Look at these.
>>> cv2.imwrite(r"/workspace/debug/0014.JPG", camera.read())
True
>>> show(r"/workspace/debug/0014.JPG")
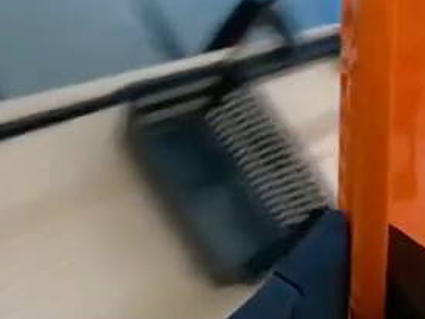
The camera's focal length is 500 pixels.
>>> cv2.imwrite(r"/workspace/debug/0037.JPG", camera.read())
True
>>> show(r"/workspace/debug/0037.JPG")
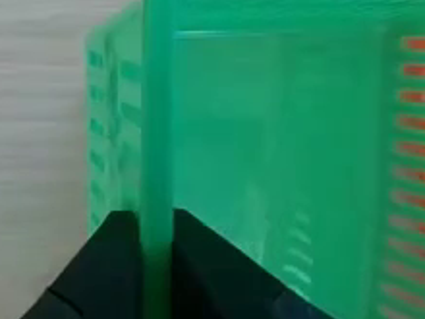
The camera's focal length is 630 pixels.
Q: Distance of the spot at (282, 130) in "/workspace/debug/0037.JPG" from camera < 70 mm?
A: No
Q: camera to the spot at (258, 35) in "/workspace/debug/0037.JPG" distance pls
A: About 172 mm
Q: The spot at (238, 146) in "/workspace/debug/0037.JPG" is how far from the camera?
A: About 177 mm
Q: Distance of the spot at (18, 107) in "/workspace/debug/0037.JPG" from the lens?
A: About 204 mm
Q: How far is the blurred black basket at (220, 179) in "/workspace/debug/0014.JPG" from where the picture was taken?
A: About 414 mm
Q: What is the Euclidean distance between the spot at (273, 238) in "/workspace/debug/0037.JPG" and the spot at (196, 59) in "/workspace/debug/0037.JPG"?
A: About 55 mm
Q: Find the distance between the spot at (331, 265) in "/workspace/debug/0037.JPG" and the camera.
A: About 188 mm
